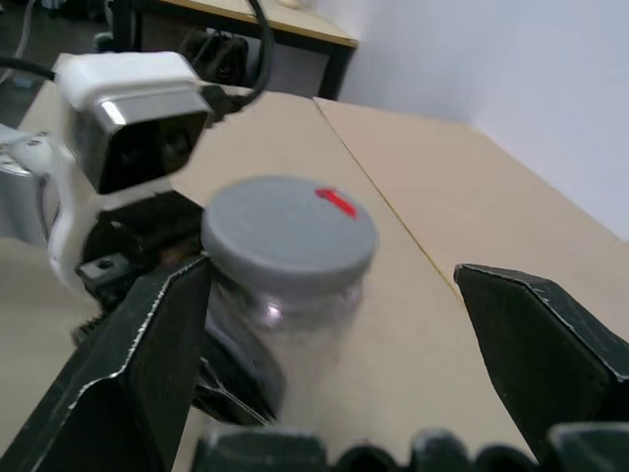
| the grey lid at 290,231 distance from viewpoint | 100 millimeters. |
| farther from lens, the point at 463,271 or the point at 561,413 | The point at 463,271. |
| spatial distance the point at 103,75 to the point at 504,146 | 802 millimeters. |
